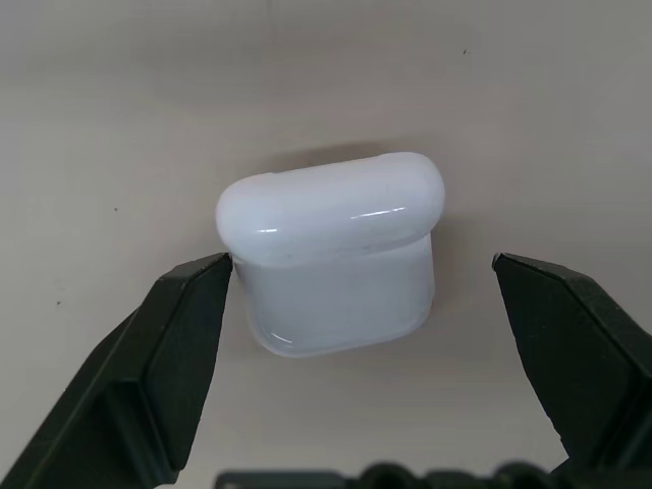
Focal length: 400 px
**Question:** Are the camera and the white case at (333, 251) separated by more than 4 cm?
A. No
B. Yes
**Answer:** B. Yes

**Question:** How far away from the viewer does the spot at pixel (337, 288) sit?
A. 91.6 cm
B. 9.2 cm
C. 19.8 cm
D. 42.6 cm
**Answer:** B. 9.2 cm

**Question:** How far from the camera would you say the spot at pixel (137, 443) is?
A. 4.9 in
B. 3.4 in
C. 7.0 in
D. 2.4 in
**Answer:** D. 2.4 in

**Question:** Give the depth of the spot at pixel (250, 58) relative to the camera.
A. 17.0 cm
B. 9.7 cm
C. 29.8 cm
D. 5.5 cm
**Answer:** B. 9.7 cm

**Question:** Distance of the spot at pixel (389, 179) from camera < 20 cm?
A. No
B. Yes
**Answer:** B. Yes

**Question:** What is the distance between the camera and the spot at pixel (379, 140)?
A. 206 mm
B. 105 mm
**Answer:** B. 105 mm

